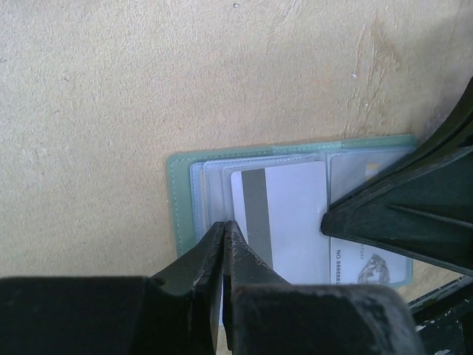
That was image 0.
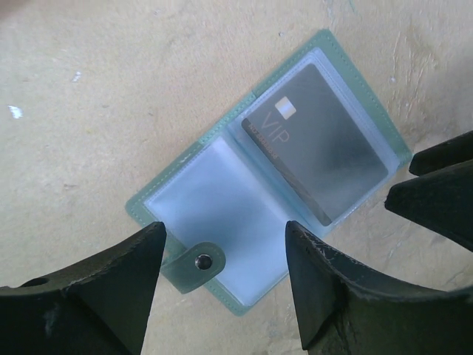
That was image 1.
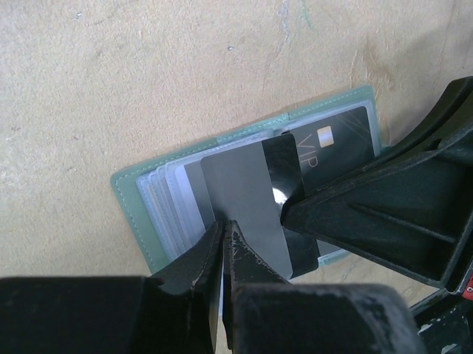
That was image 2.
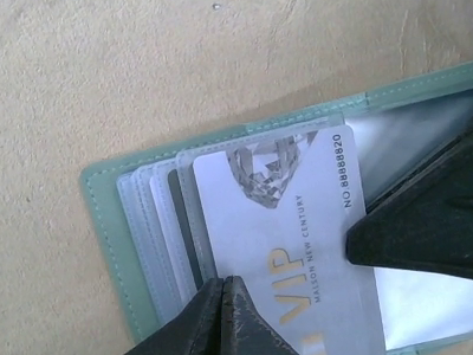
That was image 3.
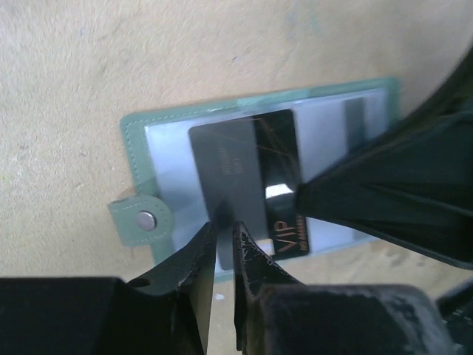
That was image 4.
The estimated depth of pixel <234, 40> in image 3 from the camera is 0.167 metres.
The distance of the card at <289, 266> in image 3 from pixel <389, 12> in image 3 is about 0.108 metres.
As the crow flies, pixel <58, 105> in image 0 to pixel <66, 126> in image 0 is 0.010 metres.
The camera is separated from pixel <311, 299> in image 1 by 0.098 metres.
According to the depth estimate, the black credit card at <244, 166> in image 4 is 0.156 metres from the camera.
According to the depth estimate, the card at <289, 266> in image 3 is 0.156 metres from the camera.
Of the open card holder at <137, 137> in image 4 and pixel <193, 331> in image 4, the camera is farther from the open card holder at <137, 137> in image 4.
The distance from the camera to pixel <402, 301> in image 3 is 0.171 metres.
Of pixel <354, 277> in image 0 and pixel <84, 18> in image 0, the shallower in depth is pixel <84, 18> in image 0.
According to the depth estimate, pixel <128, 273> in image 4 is 0.158 metres from the camera.
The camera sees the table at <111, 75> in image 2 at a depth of 0.136 metres.
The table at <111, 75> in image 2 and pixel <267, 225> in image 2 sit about 0.113 metres from each other.
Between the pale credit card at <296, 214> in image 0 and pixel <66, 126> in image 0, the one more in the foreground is pixel <66, 126> in image 0.
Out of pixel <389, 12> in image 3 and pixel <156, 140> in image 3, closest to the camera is pixel <156, 140> in image 3.
